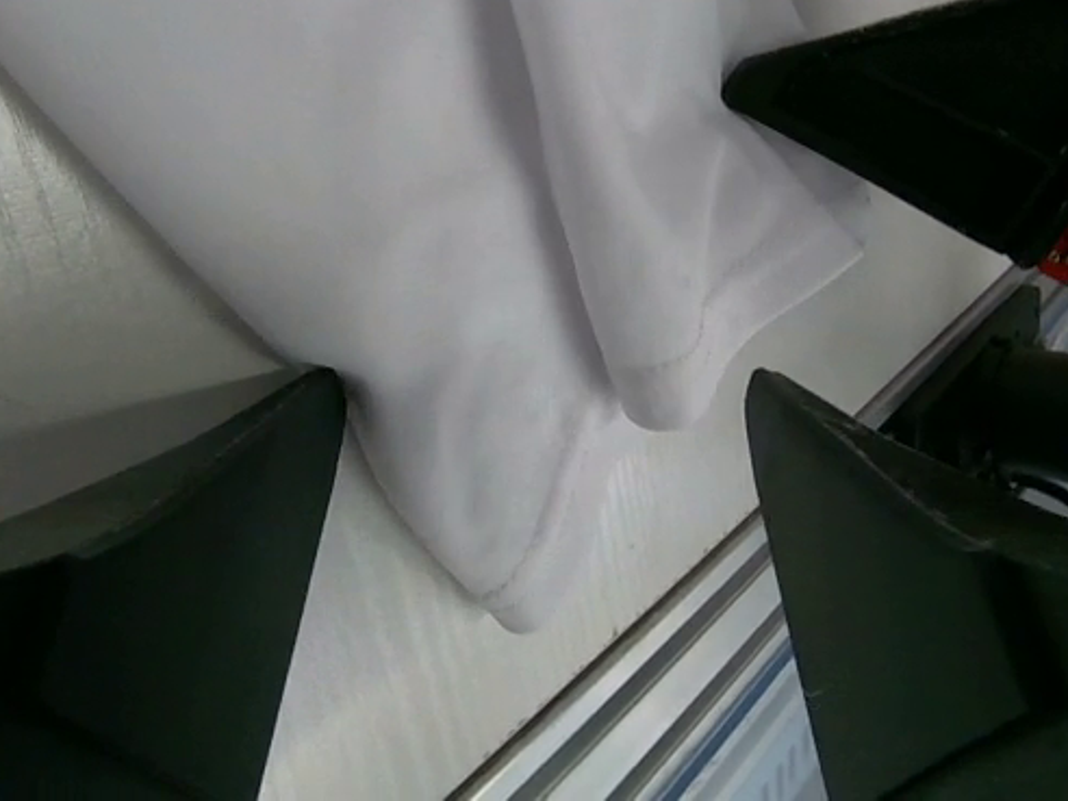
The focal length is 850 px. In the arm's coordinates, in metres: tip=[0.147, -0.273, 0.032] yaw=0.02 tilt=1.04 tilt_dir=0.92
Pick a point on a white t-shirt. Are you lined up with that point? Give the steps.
White t-shirt: pixel (502, 476)
Where the gripper would land if it went straight down: (442, 375)
Gap right in the image ≈ 0.015 m
Gap up in the image ≈ -0.025 m
Image right, in the arm's axes = (cos(yaw), sin(yaw)) = (cos(0.02), sin(0.02)) = (1.000, 0.020)
Image up, in the arm's axes = (-sin(yaw), cos(yaw)) = (-0.020, 1.000)
Move = gap right × image right + gap up × image up = 0.015 × (1.000, 0.020) + (-0.025) × (-0.020, 1.000) = (0.015, -0.025) m
New position = tip + move = (0.147, -0.273) + (0.015, -0.025) = (0.162, -0.298) m
Distance to move = √(0.015² + (-0.025)²) = 0.029 m
Lined up (within 0.02 m)? 0.029 ≥ 0.02, so no
